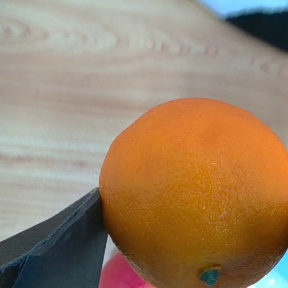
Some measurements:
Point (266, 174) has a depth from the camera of 11.4 cm.
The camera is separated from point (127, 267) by 27.8 cm.
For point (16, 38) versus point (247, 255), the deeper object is point (16, 38).
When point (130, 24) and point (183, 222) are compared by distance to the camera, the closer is point (183, 222).
